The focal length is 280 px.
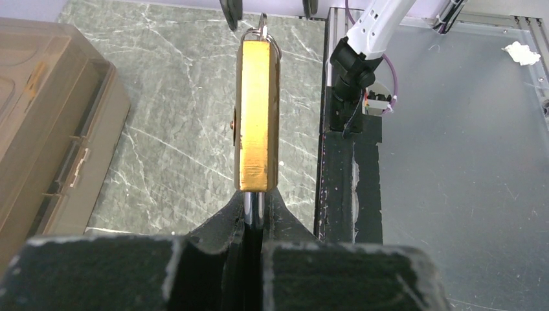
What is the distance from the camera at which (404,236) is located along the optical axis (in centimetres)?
51.2

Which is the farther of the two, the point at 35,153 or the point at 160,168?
the point at 160,168

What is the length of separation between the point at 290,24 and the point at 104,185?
587mm

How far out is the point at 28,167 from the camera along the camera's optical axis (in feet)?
1.270

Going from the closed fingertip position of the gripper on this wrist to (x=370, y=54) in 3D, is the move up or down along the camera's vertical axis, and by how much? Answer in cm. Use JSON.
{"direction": "up", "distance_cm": 19.6}

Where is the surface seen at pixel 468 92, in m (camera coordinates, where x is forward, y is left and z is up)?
(0.655, -0.460, 0.152)

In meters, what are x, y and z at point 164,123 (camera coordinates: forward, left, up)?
(0.605, 0.236, 0.073)

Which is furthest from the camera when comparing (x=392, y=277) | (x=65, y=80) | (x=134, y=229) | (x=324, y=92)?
(x=324, y=92)

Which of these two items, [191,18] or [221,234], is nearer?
[221,234]

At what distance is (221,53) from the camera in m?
0.690

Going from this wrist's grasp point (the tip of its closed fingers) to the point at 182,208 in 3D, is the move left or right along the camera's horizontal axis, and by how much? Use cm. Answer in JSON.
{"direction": "left", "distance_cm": 16.7}

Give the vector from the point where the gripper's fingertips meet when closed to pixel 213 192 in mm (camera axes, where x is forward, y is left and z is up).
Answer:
(394, 111, -50)

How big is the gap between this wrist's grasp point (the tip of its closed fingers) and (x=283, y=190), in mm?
402

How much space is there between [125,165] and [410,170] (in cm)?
57.9

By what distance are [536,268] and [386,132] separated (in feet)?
1.168

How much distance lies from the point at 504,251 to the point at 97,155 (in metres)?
0.762

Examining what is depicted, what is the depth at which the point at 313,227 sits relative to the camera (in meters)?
0.524

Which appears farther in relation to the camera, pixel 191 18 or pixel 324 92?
pixel 191 18

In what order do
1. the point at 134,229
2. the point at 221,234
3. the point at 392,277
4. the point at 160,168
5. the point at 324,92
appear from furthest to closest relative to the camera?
the point at 324,92 → the point at 160,168 → the point at 134,229 → the point at 221,234 → the point at 392,277

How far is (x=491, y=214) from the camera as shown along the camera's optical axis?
53.4 centimetres

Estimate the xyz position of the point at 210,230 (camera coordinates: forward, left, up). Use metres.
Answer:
(0.084, 0.019, -0.022)

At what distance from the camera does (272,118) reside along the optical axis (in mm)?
86

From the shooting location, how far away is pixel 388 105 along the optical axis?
62.2cm

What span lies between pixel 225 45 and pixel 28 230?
1.782ft

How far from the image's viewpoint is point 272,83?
8.4cm

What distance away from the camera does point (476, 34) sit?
738 mm

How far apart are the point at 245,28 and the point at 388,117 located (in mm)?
424
